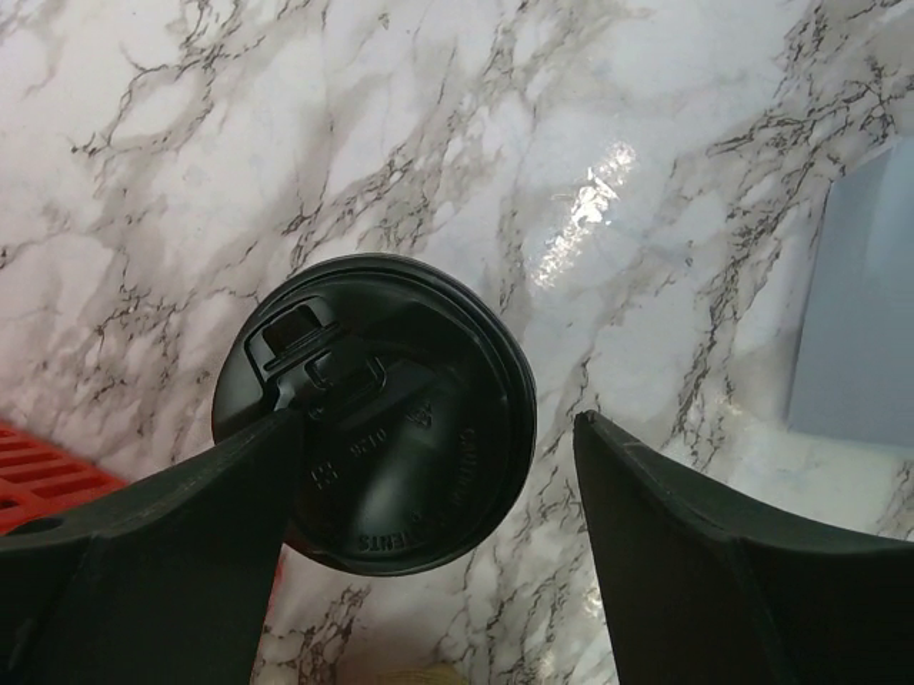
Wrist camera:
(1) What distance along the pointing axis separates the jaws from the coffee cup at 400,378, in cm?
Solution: 0.7 centimetres.
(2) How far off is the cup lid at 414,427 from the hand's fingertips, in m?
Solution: 0.006 metres.
